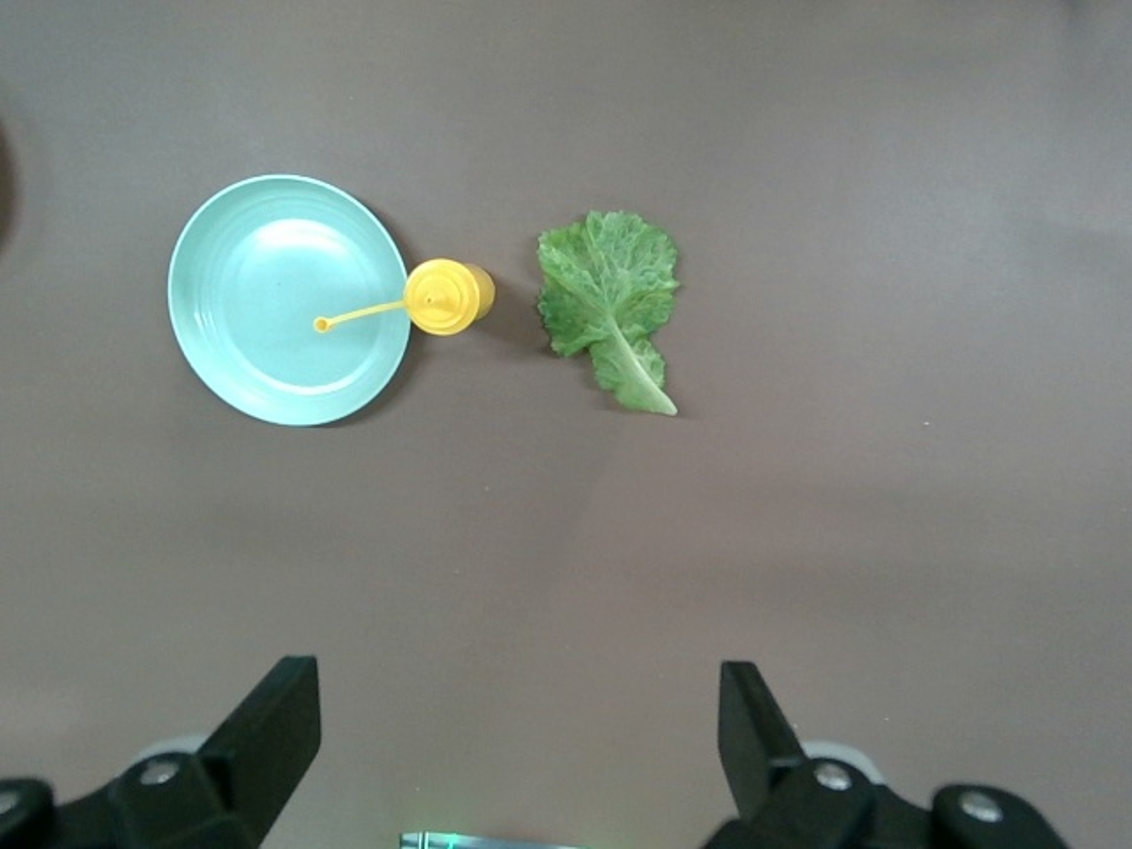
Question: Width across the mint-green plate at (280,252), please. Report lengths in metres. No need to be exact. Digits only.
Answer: 0.17

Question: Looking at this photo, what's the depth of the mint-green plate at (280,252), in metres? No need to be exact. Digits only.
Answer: 0.56

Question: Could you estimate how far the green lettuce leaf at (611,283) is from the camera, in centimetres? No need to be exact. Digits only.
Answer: 54

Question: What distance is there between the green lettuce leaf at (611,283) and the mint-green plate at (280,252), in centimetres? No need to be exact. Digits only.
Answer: 27

